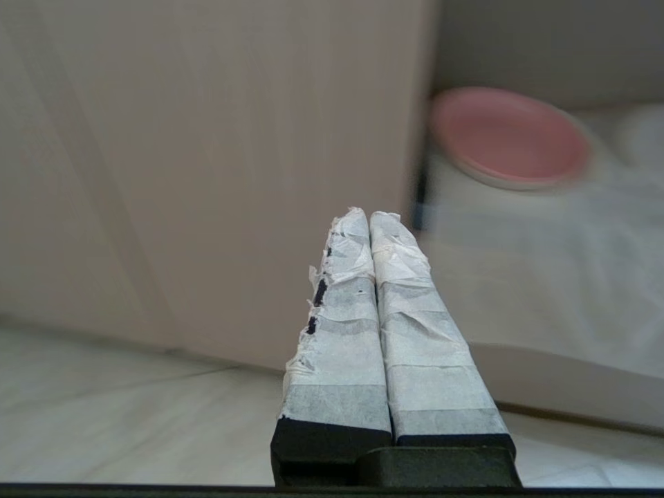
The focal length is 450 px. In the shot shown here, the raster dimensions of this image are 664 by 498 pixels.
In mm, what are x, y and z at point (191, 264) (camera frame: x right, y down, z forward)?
(-205, 23, 659)

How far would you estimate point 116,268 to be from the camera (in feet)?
2.325

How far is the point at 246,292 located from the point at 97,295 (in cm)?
30.0

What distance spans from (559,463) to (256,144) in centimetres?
73.3

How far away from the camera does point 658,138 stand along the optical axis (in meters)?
0.602

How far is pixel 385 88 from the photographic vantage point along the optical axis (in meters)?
0.414

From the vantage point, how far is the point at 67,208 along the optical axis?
2.072 feet

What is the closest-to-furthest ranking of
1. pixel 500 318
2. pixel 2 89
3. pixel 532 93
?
pixel 2 89 → pixel 500 318 → pixel 532 93

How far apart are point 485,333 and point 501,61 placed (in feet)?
1.459

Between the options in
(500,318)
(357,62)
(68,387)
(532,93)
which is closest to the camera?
(357,62)

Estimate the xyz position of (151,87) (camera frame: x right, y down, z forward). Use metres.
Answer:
(-0.185, -0.166, 0.463)

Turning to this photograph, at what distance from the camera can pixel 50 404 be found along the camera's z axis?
0.871 m

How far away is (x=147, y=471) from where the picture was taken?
2.548 ft

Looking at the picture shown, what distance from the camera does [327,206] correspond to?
529mm

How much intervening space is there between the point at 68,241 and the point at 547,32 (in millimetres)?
808

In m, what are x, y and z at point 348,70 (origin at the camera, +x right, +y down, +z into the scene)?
(0.015, -0.161, 0.408)

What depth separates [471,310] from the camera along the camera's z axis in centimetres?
62.1

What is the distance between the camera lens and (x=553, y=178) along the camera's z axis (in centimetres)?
52.2

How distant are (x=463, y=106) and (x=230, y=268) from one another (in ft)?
1.310

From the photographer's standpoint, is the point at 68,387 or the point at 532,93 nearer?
the point at 532,93

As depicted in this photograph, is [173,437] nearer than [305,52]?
No

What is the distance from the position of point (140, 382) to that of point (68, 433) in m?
0.148
